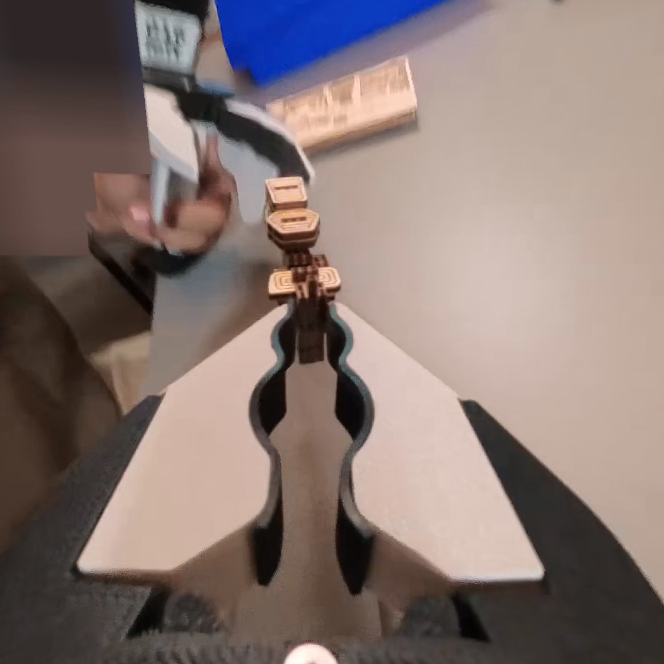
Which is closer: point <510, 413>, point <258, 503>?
point <258, 503>

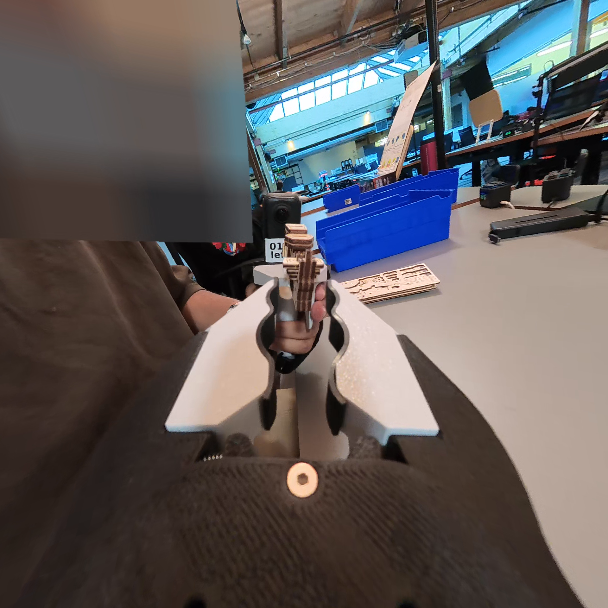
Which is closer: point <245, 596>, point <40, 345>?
point <245, 596>

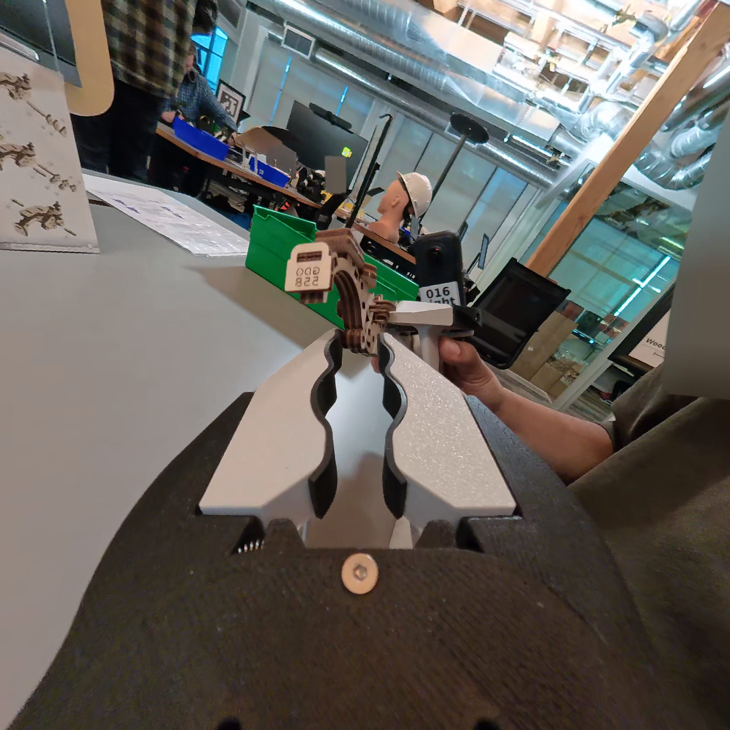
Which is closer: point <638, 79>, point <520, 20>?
point <638, 79>

